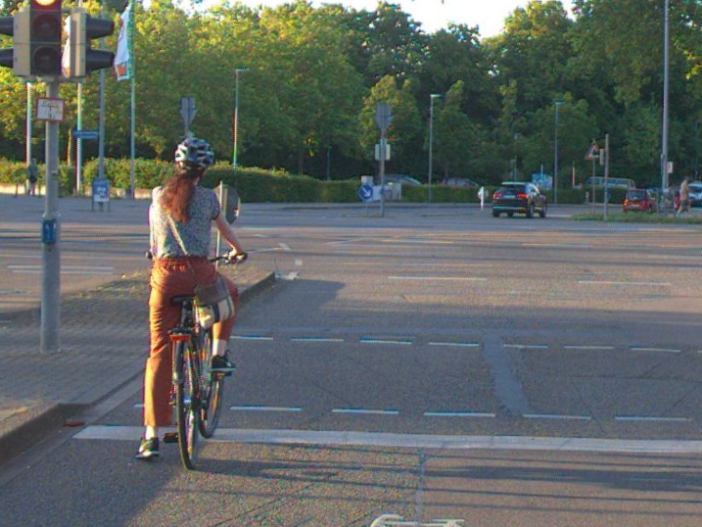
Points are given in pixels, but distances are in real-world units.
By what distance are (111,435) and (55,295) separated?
1149cm

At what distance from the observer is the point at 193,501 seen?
8330 mm

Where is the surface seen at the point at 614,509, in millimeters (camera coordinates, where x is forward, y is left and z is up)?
(7918, -1325, -1179)

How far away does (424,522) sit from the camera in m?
7.62

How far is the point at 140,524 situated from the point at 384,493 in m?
1.40

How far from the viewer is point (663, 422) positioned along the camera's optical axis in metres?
11.0

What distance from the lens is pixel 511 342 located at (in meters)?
16.1

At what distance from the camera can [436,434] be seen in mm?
10264

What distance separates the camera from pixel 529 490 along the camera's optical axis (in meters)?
8.44

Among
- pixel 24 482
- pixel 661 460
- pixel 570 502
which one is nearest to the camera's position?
pixel 570 502

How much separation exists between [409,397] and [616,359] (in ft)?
10.8

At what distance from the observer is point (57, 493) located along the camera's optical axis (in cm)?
832

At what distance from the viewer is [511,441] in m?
10.1

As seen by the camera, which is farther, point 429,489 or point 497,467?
point 497,467

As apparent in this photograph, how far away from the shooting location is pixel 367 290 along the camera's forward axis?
22524 millimetres

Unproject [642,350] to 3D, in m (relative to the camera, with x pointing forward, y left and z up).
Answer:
(15.67, -2.91, -0.83)

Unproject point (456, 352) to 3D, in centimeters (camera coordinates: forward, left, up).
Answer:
(1526, -102, -81)

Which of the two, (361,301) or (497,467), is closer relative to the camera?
(497,467)

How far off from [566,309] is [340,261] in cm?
896

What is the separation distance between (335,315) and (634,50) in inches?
2141

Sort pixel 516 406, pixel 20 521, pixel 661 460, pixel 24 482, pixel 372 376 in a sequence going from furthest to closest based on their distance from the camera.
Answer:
pixel 372 376, pixel 516 406, pixel 661 460, pixel 24 482, pixel 20 521

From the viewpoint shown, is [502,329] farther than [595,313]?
No

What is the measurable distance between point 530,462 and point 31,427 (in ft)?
9.68
